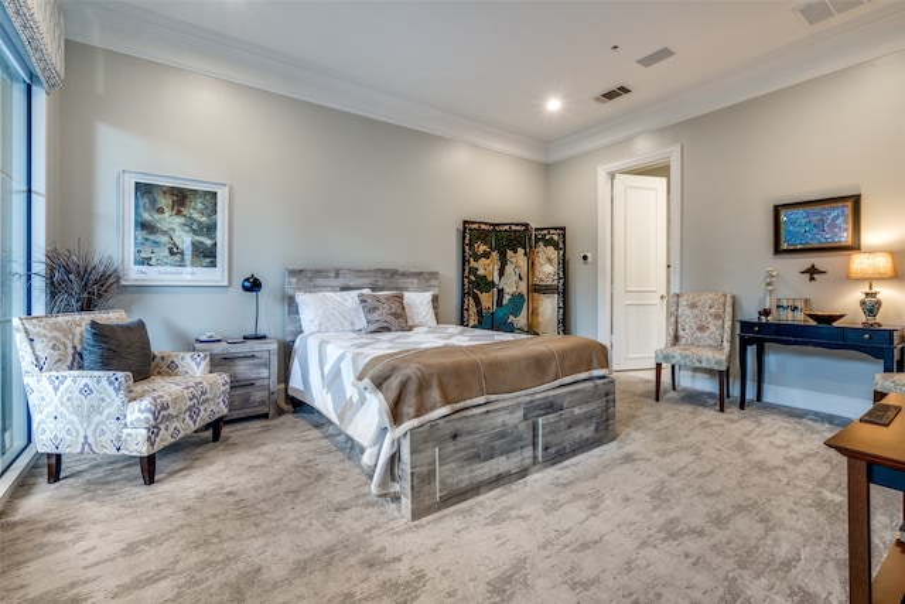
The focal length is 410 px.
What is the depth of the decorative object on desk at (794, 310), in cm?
364.3
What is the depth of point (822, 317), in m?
3.355
